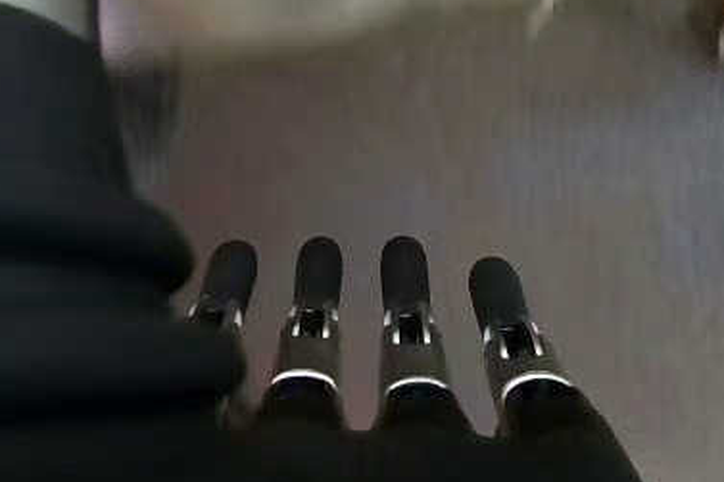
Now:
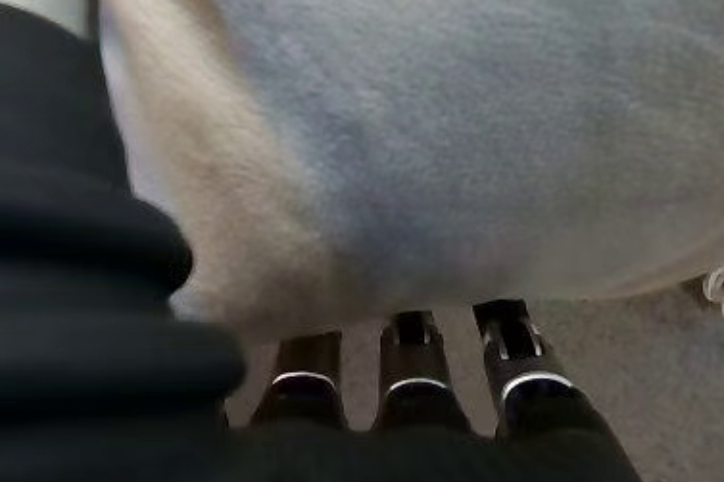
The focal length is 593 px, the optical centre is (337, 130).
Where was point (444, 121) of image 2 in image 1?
moved
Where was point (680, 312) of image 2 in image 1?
[690, 60]
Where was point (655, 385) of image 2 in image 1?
[653, 134]
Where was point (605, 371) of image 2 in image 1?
[607, 123]
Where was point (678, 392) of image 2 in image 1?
[674, 141]
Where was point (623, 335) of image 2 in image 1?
[631, 89]
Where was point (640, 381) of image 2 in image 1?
[639, 131]
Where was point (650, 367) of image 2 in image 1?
[651, 119]
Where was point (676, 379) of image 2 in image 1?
[675, 129]
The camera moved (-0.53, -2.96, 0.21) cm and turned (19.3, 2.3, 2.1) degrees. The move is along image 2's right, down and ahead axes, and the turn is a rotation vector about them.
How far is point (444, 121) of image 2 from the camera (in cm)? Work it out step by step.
In image 1: it moved, so can't triangulate
Depth by eye ≈ 9.2 cm
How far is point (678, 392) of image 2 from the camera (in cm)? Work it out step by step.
In image 1: (674, 141)
Lens distortion: too large to triangulate
Depth by eye ≈ 34.7 cm
